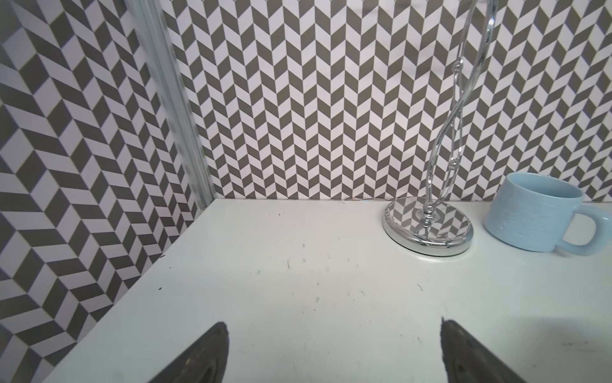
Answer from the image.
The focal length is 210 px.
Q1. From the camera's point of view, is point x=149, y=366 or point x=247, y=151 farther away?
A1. Depth comparison of point x=247, y=151 and point x=149, y=366: the farther is point x=247, y=151.

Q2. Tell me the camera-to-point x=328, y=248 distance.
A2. The camera sees point x=328, y=248 at a depth of 33.2 cm.

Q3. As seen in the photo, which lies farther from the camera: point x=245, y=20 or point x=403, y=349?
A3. Of point x=245, y=20 and point x=403, y=349, the one with the larger depth is point x=245, y=20.

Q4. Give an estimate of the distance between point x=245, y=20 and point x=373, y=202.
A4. Going straight from point x=245, y=20 to point x=373, y=202 covers 37.1 cm.

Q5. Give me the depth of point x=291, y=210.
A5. In this image, the depth of point x=291, y=210 is roughly 42.6 cm.

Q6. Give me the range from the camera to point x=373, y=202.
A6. In camera coordinates, point x=373, y=202 has a depth of 44.3 cm.

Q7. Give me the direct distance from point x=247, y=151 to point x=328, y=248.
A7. The distance from point x=247, y=151 to point x=328, y=248 is 26.4 cm.

